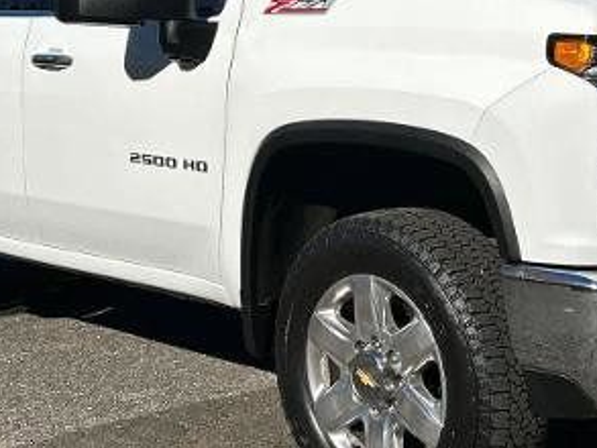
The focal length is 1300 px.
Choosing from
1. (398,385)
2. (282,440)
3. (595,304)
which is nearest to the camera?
(595,304)

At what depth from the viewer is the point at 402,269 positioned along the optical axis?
11.5ft

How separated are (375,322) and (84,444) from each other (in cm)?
144

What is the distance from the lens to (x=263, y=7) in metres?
3.96

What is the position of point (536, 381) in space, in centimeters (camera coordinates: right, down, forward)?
(59, 39, 325)

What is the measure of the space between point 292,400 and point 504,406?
0.82m

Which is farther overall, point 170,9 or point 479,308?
point 170,9

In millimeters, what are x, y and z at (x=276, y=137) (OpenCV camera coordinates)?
(-66, -255, 3837)

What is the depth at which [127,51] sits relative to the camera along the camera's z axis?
14.4 feet

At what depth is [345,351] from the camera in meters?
3.76

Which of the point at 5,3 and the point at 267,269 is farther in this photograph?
the point at 5,3

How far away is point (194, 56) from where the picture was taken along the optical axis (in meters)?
4.12

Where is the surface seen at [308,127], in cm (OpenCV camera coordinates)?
(3, -28, 373)

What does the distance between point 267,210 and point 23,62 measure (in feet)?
4.39

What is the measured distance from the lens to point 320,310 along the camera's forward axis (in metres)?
3.81

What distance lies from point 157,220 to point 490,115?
57.9 inches

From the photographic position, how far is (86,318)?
21.3ft

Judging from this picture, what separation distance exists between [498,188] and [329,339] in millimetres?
806

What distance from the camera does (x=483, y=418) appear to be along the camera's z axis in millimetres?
3343

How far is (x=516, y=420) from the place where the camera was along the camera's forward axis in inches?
132

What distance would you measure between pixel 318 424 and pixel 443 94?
1.10 meters

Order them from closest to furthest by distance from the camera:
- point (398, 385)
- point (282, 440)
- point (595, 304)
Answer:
point (595, 304)
point (398, 385)
point (282, 440)
